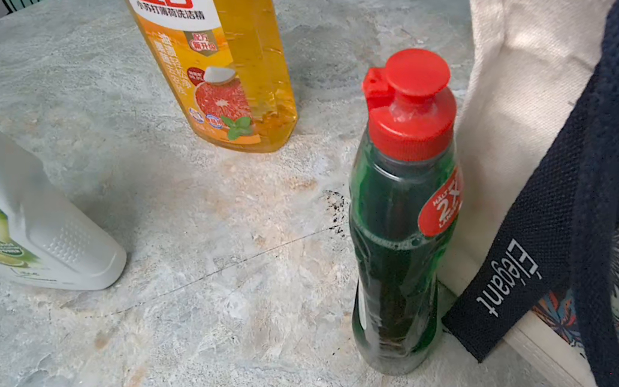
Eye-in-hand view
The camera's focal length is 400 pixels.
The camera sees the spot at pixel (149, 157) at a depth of 0.403 metres.
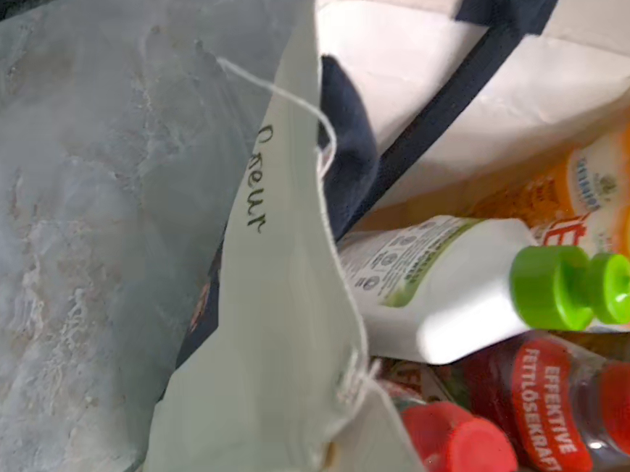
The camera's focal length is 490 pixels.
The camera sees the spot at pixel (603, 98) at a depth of 0.245 metres.
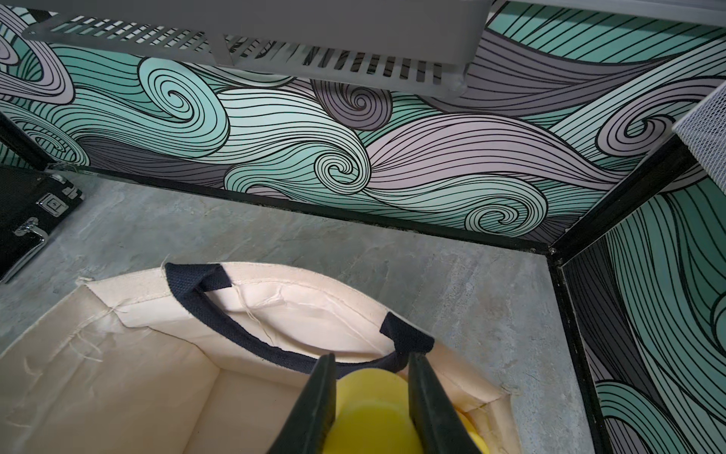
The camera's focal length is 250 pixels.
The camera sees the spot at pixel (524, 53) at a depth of 0.311 metres.
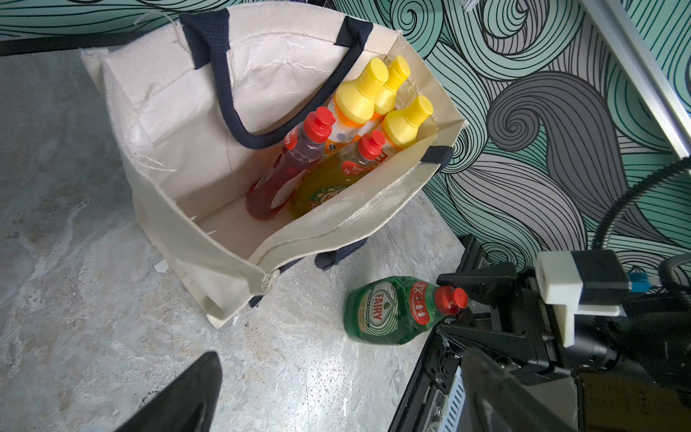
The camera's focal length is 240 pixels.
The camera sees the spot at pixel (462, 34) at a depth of 0.511 metres.
